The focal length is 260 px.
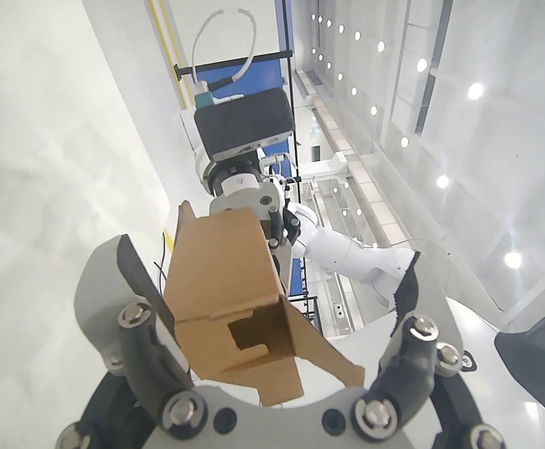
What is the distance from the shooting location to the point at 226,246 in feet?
0.649

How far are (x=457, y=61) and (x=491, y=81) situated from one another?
72.3cm

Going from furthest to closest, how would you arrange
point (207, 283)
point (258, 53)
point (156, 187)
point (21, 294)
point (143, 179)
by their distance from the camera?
1. point (258, 53)
2. point (156, 187)
3. point (143, 179)
4. point (21, 294)
5. point (207, 283)

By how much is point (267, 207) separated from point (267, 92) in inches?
4.02

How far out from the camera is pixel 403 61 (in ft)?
16.462

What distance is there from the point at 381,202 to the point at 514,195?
277.8 centimetres

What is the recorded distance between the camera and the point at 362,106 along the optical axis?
21.823 ft

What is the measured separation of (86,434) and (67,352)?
0.327 meters

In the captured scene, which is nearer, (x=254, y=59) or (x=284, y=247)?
(x=284, y=247)

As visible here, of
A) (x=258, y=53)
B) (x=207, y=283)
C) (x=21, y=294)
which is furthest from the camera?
(x=258, y=53)

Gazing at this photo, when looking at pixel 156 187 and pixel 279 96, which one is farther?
pixel 156 187

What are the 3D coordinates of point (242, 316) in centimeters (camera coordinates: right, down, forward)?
(-1.8, 5.6, 15.2)

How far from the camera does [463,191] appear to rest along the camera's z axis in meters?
4.218

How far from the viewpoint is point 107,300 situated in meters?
0.081

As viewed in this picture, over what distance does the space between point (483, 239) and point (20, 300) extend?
527.6 centimetres

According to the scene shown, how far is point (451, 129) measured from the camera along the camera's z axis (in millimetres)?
4305

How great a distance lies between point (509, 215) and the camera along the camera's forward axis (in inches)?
138.83

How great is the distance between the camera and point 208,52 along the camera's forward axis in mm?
2494

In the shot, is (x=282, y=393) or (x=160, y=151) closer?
(x=282, y=393)

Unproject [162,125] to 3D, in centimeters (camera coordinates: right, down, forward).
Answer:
(-90.7, -82.0, 216.8)

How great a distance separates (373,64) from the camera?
5.848 m

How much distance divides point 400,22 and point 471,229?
159.27 inches

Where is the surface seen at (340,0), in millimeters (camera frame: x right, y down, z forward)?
(1666, -5496, 6252)
